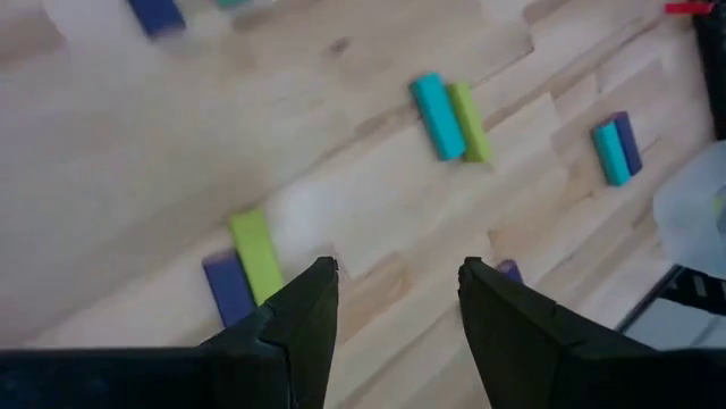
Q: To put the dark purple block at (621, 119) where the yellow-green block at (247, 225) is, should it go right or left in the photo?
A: left
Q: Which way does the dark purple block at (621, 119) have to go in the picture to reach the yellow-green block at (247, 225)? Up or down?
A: down
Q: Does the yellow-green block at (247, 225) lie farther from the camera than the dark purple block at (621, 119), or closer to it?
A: closer
